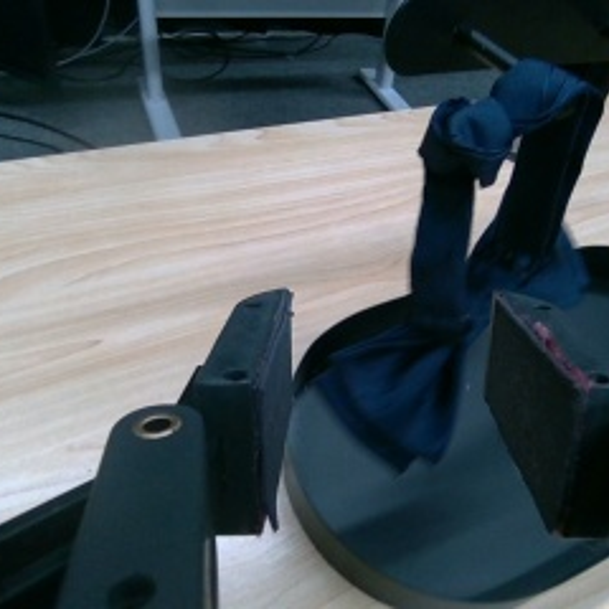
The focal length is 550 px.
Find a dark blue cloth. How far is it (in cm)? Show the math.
Pixel: (392, 381)
Endpoints: (392, 463), (565, 73)
Span in pixels = √((565 − 392)² + (463 − 73)²) = 427 px
Real span ≈ 13.7 cm
Depth = focal length × real span / span in pixels = 550 × 13.7 / 427 = 17.6 cm
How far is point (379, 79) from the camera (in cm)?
183.6
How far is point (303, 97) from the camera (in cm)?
175.6
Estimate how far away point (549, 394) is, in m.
0.080
